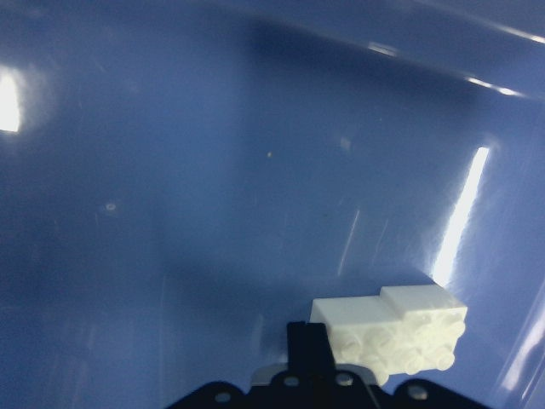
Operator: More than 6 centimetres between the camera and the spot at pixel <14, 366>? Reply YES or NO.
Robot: YES
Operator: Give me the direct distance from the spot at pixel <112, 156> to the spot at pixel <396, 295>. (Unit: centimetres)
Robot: 12.5
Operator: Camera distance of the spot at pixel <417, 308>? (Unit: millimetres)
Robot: 162
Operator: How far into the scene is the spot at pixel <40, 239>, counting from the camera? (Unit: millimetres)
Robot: 128
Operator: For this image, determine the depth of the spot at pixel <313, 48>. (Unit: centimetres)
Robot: 13.2
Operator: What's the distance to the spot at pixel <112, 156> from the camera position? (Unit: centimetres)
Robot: 12.6
